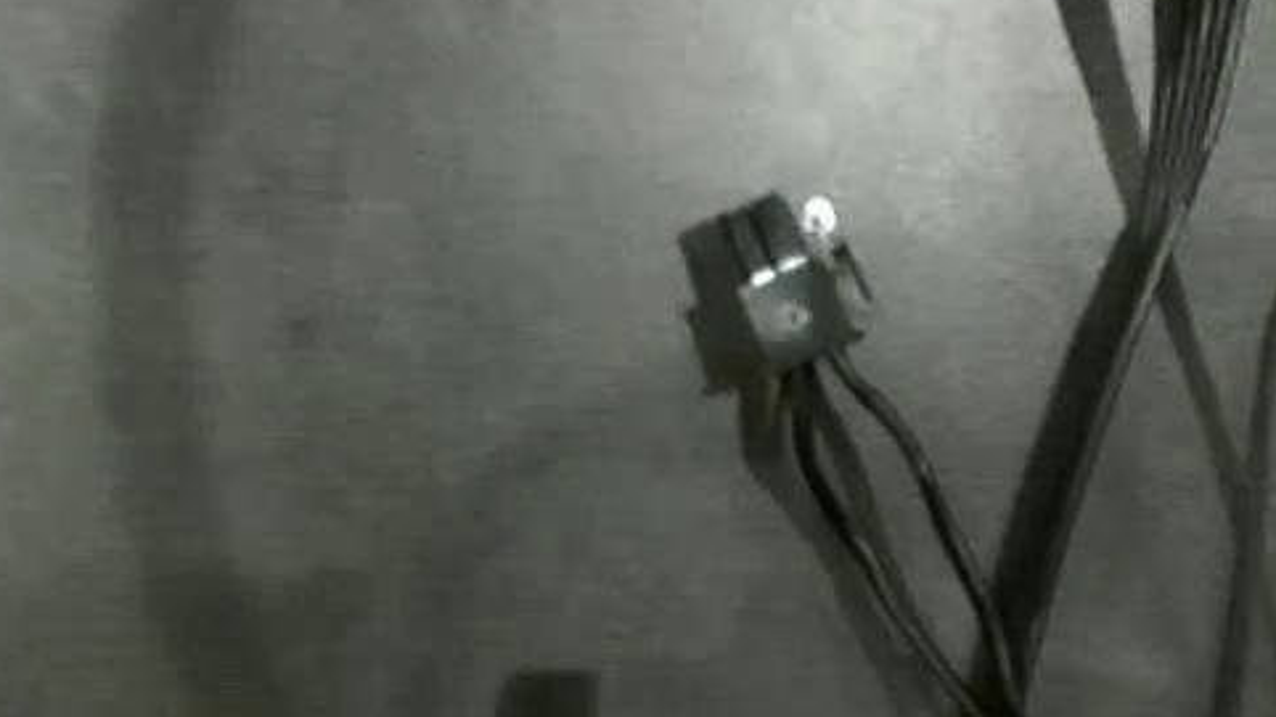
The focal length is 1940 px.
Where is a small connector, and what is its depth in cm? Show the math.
Pixel: (776, 279)
Endpoints: (690, 322), (851, 254)
Apparent size = √((851 − 690)² + (322 − 254)²) = 175 px
Actual size ≈ 2.2 cm
Depth = focal length × actual size / apparent size = 1940 × 2.2 / 175 = 24.4 cm
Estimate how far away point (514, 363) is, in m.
0.239
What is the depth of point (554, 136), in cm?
23.7
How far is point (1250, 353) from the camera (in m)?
0.261
